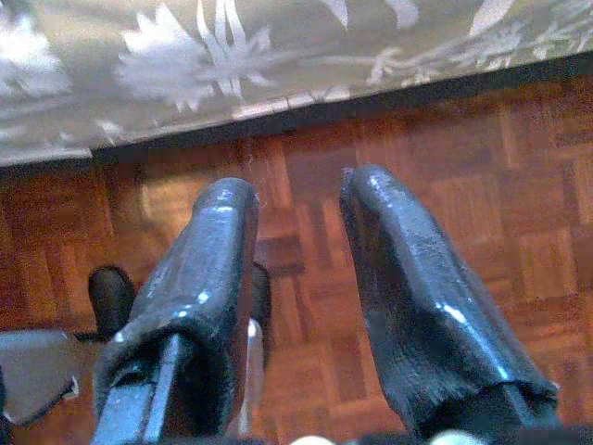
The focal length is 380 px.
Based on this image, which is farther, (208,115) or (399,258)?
(208,115)

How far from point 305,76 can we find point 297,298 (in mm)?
421

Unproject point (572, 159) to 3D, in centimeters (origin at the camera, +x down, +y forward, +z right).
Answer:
(-11.2, 71.8, 53.8)

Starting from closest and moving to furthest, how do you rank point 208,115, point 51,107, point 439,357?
1. point 439,357
2. point 51,107
3. point 208,115

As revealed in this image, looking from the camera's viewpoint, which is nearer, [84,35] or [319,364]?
[84,35]

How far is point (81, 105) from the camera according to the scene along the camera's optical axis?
375mm

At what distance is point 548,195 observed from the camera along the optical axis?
72.1 centimetres

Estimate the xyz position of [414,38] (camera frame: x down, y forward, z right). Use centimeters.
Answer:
(-18.6, 38.5, 12.4)

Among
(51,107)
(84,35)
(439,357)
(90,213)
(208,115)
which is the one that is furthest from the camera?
(90,213)

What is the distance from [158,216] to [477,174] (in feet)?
1.994

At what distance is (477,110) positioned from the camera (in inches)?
27.73

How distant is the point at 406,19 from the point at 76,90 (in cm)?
31.5

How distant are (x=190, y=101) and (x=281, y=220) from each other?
0.318 m

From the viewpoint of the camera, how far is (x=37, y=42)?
0.930 feet

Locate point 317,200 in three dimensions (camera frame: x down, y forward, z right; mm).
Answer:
(-31, 694, 41)

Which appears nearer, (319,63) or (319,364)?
(319,63)

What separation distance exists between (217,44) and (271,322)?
516 millimetres

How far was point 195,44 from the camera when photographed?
1.037 feet

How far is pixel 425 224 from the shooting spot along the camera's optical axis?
0.067 meters

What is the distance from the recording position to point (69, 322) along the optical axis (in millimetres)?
687

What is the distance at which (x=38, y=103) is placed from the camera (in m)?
0.354

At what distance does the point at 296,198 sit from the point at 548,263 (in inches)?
20.15

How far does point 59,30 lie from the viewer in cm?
28.0
